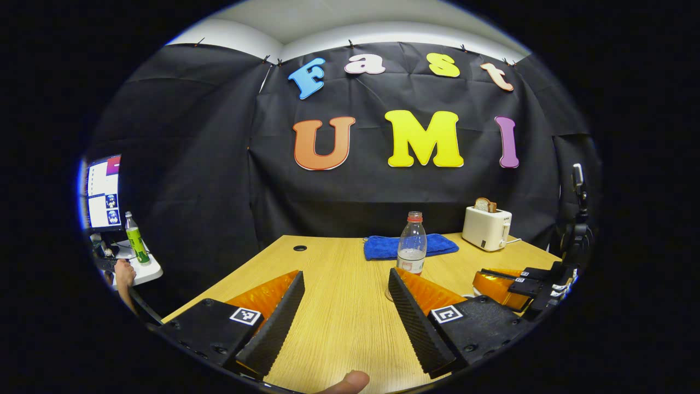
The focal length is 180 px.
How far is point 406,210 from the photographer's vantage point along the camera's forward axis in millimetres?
665

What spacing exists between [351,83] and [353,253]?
85.9cm

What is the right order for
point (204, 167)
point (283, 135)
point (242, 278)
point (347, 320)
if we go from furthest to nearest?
point (283, 135) > point (204, 167) > point (242, 278) > point (347, 320)

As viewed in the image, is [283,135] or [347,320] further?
[283,135]

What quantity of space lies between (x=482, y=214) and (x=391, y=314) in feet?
1.650

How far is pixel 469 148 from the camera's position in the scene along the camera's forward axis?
58.9 centimetres

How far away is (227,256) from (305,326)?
2.009 ft

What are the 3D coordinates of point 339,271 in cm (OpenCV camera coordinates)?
(-2.7, 22.4, 43.3)

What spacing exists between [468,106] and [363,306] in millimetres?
968

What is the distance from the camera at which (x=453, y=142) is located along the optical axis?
60.1cm

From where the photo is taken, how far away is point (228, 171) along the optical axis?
2.041 ft

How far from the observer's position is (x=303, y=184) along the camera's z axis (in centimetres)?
71.9

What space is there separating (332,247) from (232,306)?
568mm

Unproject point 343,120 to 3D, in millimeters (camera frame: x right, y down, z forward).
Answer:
(-27, -391, 691)

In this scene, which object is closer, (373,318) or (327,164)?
(373,318)

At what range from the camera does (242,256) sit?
2.165ft

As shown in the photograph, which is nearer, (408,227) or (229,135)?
(408,227)

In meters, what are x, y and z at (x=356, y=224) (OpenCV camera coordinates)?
(0.032, 0.121, 0.710)

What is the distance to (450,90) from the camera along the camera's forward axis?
0.576 metres

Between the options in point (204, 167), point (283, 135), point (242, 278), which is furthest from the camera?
point (283, 135)

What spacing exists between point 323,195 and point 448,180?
1.716 feet

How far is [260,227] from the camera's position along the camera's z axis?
2.484 feet

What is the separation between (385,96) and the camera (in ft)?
2.114
